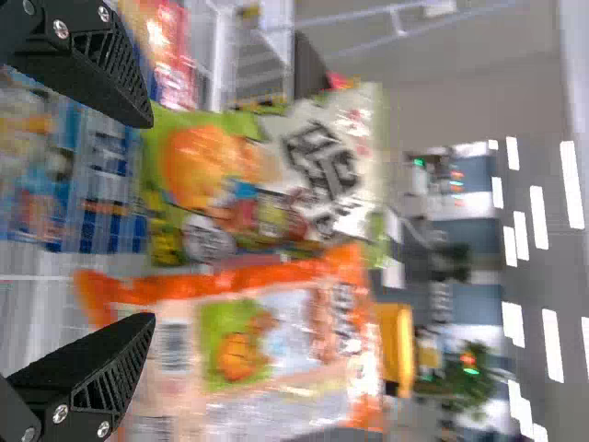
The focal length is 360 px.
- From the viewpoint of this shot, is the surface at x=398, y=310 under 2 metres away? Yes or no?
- no
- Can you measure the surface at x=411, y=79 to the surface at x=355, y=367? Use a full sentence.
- The surface at x=411, y=79 and the surface at x=355, y=367 sit about 1543 millimetres from each other.
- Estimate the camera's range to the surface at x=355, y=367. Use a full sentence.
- Relative to the camera, the surface at x=355, y=367 sits at a depth of 299 millimetres.
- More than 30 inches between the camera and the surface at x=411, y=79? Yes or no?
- yes
